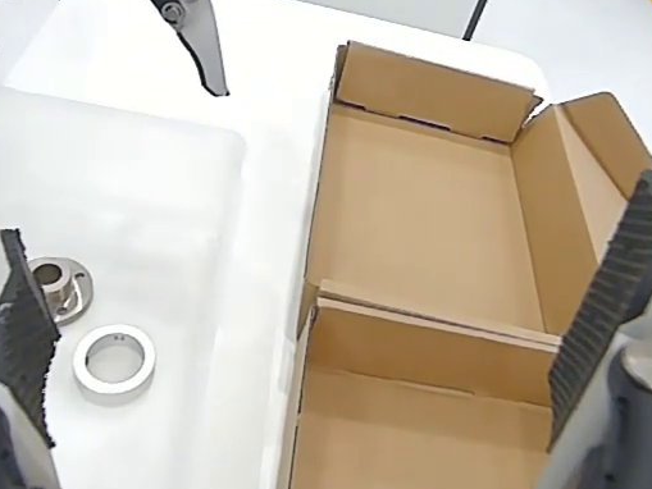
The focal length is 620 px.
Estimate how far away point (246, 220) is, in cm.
51.4
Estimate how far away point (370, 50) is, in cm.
62.2
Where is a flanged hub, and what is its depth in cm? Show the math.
Pixel: (64, 286)
Opposite edges: (53, 257), (80, 314)
Size in pixels = sqrt((80 - 53)**2 + (314 - 257)**2) = 63 px
True size ~ 4.3 cm
Distance from the camera = focal length * true size / size in pixels = 620 * 4.3 / 63 = 42.3 cm
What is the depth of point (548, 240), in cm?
55.0
